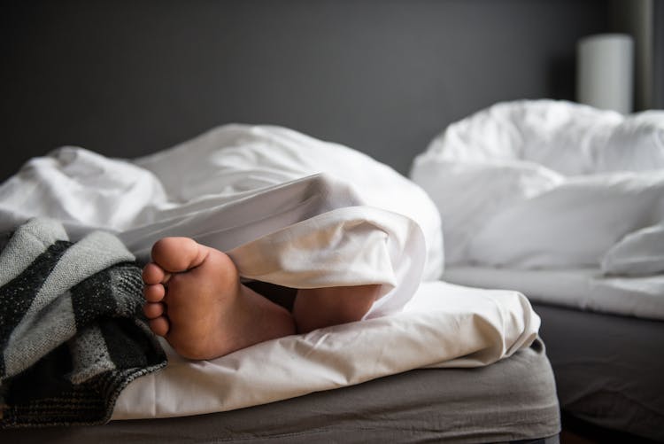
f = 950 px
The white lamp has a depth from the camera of 2.4 metres.
